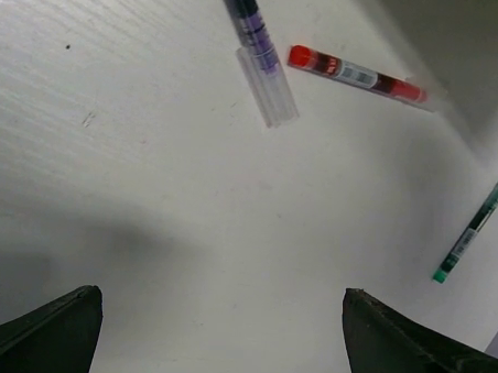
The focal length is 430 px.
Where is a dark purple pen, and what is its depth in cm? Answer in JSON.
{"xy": [260, 48], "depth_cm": 19.2}
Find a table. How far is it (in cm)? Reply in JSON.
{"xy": [223, 295], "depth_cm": 26.0}
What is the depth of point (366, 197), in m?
0.296
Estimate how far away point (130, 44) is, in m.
0.167
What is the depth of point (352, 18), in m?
0.222
